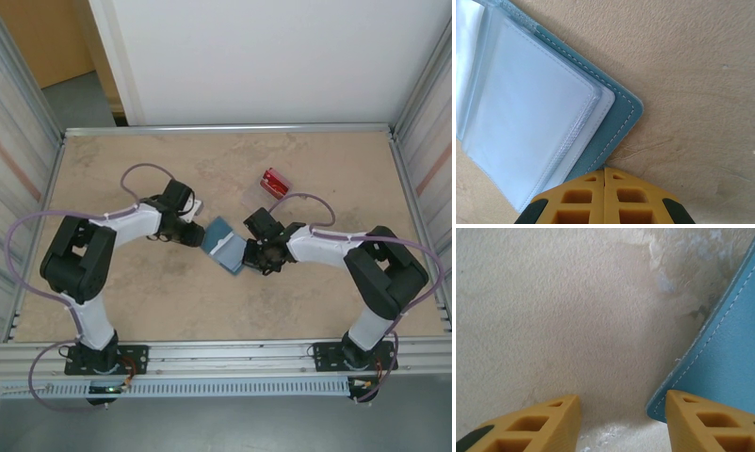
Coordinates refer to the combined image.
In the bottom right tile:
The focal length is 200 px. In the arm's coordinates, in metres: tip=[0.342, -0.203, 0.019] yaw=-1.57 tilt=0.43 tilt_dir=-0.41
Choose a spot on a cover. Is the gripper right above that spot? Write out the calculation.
Cover: pixel (751, 343)
Spot straight below the gripper: (619, 396)
Error right in the picture: about 0.054 m
Error up in the picture: about 0.027 m
Picture right, in the arm's axes = (cos(yaw), sin(yaw)) = (cos(-1.57), sin(-1.57)) = (0.001, -1.000)
Picture up, in the arm's axes = (-sin(yaw), cos(yaw)) = (1.000, 0.001)
Move = error right * picture right + error up * picture up = 0.054 * (0.001, -1.000) + 0.027 * (1.000, 0.001) = (0.027, -0.054) m
Goal = tip + move = (0.342, -0.203) + (0.027, -0.054) = (0.369, -0.257) m
Distance to move = sqrt(0.027^2 + (-0.054)^2) = 0.060 m
Lined up (within 0.02 m)? 0.060 >= 0.02, so no
